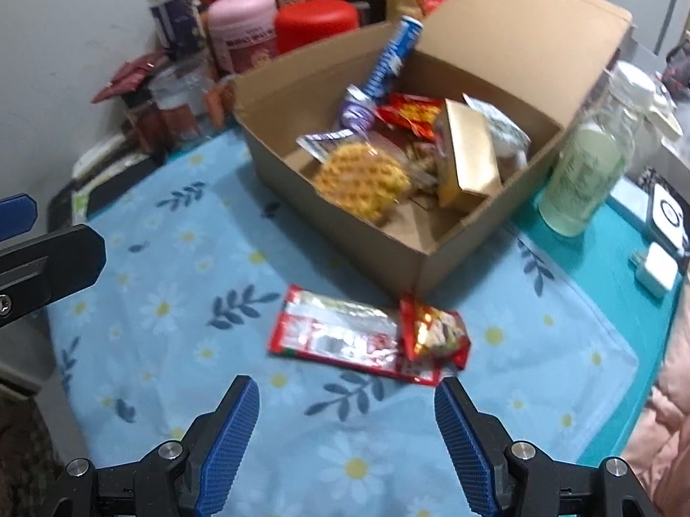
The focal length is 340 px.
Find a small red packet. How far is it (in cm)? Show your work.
Position in the image: (321, 328)
Edges: (356, 370), (373, 306)
Size in pixels = √((373 - 356)² + (370 - 306)²) = 66 px
Physical size ≈ 5.3 cm
Depth = focal length · physical size / size in pixels = 340 · 5.3 / 66 = 27.3 cm
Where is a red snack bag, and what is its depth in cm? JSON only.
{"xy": [435, 333], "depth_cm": 22.6}
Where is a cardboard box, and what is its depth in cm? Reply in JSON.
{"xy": [527, 43], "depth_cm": 27.6}
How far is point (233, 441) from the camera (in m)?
0.089
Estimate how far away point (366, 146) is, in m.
0.308
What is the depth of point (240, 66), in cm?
41.2
